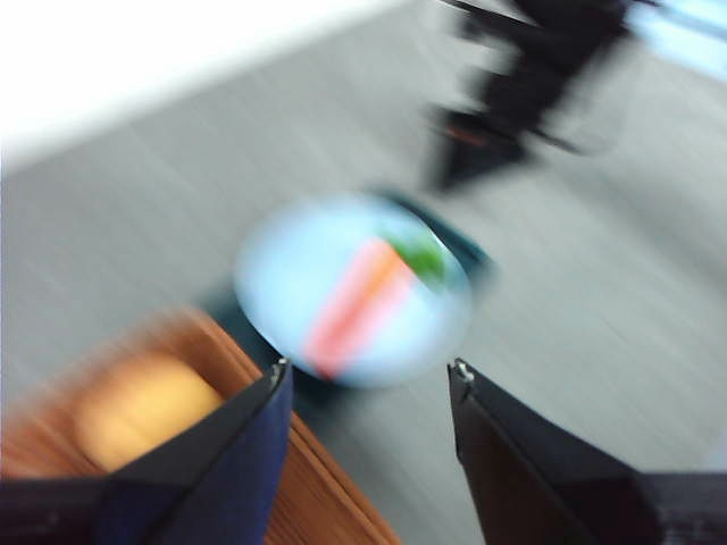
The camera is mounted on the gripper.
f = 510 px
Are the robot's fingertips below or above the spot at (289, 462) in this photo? above
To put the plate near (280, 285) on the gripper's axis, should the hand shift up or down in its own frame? down
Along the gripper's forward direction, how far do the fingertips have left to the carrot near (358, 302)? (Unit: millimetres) 340
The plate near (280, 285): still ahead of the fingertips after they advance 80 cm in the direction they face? no
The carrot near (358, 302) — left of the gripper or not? yes
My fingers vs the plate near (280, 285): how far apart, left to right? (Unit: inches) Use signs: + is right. -3.6
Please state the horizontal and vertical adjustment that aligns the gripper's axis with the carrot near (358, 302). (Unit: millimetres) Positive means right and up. [-13, -129]
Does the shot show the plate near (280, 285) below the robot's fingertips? no
